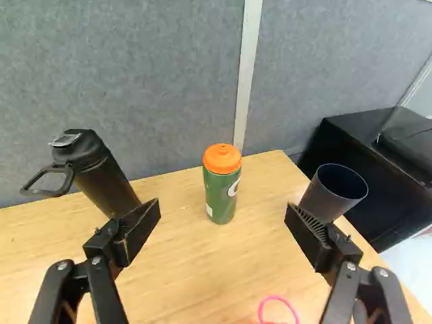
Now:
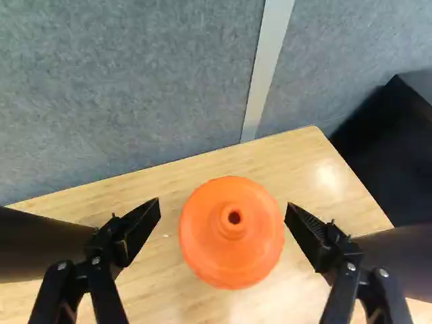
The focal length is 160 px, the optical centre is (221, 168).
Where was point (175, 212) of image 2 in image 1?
[188, 193]
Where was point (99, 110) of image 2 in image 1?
[154, 130]
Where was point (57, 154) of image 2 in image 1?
[120, 155]
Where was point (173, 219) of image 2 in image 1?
[187, 197]
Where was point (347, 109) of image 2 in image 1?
[301, 140]
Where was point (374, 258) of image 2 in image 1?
[302, 201]
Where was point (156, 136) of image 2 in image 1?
[179, 149]
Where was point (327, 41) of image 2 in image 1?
[273, 101]
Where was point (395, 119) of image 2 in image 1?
[329, 143]
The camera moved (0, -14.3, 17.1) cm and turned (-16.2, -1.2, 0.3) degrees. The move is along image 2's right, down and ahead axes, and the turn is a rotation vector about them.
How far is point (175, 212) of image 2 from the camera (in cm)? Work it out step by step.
Match in image 1: (188, 193)
Lens distortion: small
Corrected for the turn = (188, 193) rotated by (16.2, 1.2, -0.3) degrees = (192, 148)
Parallax in y = 148 − 212 = -64 px
Pixels from centre = 148 − 168 = -20 px
Depth = (focal length × move down − pixels from centre × move ahead) ÷ parallax = (160 × (-14.3) − (-20) × 17.1) ÷ (-64) = (-2288 − (-342)) ÷ (-64) = -1946 ÷ (-64) = 30.4 cm
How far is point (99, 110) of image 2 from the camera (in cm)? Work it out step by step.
Match in image 1: (154, 130)
Lens distortion: small
Corrected for the turn = (154, 130) rotated by (16.2, 1.2, -0.3) degrees = (150, 78)
Parallax in x = 150 − 99 = 51 px
Pixels from centre = 150 − 221 = -71 px
Depth = (focal length × move right − pixels from centre × move ahead) ÷ parallax = (160 × 0 − (-71) × 17.1) ÷ 51 = (0 − (-1214.1)) ÷ 51 = 1214.1 ÷ 51 = 23.8 cm
